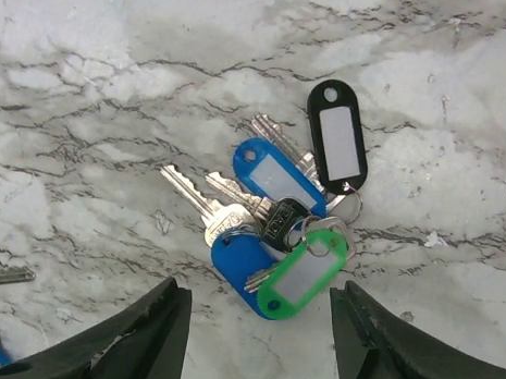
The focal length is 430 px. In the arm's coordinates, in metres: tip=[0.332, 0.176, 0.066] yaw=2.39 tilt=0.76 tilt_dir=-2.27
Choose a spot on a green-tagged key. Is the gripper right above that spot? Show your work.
Green-tagged key: at (304, 273)
Going straight down, the gripper lands at: (272, 270)
Error right in the picture ≈ 0.014 m
Error up in the picture ≈ -0.002 m
Picture right, in the arm's axes = (cos(yaw), sin(yaw)) = (cos(2.39), sin(2.39)) = (-0.731, 0.683)
Picture up, in the arm's axes = (-sin(yaw), cos(yaw)) = (-0.683, -0.731)
Move = error right × picture right + error up × picture up = 0.014 × (-0.731, 0.683) + (-0.002) × (-0.683, -0.731) = (-0.009, 0.011) m
Goal = tip + move = (0.332, 0.176) + (-0.009, 0.011) = (0.323, 0.187) m
Distance to move = √((-0.009)² + 0.011²) = 0.014 m
Lined up (within 0.02 m)? 0.014 < 0.02, so yes
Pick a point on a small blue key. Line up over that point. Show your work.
Small blue key: at (266, 170)
Going straight down, the gripper lands at: (272, 270)
Error right in the picture ≈ -0.003 m
Error up in the picture ≈ 0.044 m
Picture right, in the arm's axes = (cos(yaw), sin(yaw)) = (cos(2.39), sin(2.39)) = (-0.731, 0.683)
Picture up, in the arm's axes = (-sin(yaw), cos(yaw)) = (-0.683, -0.731)
Move = error right × picture right + error up × picture up = -0.003 × (-0.731, 0.683) + 0.044 × (-0.683, -0.731) = (-0.028, -0.034) m
Goal = tip + move = (0.332, 0.176) + (-0.028, -0.034) = (0.304, 0.142) m
Distance to move = √((-0.028)² + (-0.034)²) = 0.044 m
Already lined up (within 0.02 m)? 0.044 ≥ 0.02, so no
